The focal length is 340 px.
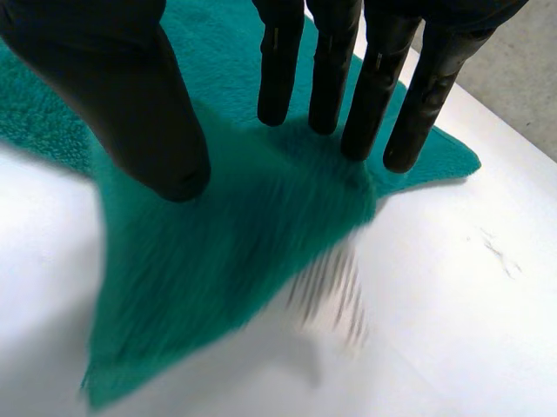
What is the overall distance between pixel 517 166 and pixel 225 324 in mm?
460

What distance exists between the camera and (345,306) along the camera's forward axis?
0.590 ft

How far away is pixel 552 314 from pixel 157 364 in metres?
0.289

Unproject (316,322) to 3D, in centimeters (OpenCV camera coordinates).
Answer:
(2.0, 5.7, 16.6)

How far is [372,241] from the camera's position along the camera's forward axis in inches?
8.74

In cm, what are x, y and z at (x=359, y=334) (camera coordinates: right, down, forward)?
(4.2, 6.5, 17.3)

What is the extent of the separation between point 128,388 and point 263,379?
0.051 metres

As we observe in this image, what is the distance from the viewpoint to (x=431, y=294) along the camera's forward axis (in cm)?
21.5

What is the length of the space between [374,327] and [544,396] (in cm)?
12.1

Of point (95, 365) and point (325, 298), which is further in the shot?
point (325, 298)

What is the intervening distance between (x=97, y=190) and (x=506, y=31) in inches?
24.51

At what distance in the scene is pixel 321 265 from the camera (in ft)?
0.615

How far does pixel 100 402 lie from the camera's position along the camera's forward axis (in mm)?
116

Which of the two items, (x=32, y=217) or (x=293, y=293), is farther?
(x=293, y=293)

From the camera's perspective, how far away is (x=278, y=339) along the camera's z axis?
15.2 centimetres

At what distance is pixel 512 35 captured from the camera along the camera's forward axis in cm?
51.7

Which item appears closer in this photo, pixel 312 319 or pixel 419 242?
pixel 312 319

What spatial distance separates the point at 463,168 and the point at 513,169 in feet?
0.450

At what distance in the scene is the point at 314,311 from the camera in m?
0.169

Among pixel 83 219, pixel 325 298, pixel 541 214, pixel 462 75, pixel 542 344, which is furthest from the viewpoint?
pixel 462 75

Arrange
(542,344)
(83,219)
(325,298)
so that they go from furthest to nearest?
(542,344) → (325,298) → (83,219)

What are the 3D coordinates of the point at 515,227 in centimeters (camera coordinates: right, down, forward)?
(22.8, 2.0, 32.3)

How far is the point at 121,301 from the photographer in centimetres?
13.3
